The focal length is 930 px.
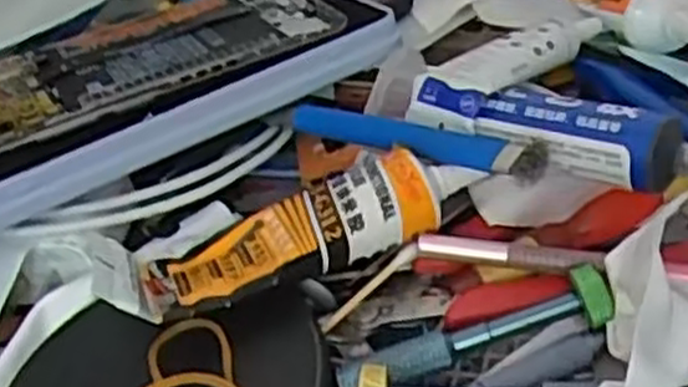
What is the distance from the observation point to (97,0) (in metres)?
0.394

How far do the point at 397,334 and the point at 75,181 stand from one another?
0.390 ft

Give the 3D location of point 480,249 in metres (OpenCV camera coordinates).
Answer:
(0.042, 0.017, 0.287)

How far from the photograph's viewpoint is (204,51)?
13.84 inches

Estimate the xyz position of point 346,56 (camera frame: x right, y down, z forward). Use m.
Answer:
(0.001, -0.051, 0.345)

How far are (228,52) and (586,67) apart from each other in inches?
5.34

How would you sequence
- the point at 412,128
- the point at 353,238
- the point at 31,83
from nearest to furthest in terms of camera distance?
the point at 353,238 → the point at 412,128 → the point at 31,83

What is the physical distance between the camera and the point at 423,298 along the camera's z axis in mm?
292

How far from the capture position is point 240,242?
0.974 feet

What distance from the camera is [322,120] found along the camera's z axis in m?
0.335

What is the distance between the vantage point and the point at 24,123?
32.4 centimetres

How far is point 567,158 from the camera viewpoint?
0.295m

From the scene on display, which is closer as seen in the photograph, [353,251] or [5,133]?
[353,251]

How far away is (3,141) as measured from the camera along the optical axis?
317 mm

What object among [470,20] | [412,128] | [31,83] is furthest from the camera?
[470,20]

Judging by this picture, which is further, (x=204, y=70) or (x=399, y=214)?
(x=204, y=70)

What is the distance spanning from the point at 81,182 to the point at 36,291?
0.045 metres

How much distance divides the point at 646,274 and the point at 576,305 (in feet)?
0.105

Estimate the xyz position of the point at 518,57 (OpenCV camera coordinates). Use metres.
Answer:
(0.061, -0.047, 0.323)

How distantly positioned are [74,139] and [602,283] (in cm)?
18.1

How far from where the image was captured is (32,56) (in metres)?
0.365

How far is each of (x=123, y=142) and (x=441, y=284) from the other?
0.380 feet

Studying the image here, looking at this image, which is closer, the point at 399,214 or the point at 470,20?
the point at 399,214
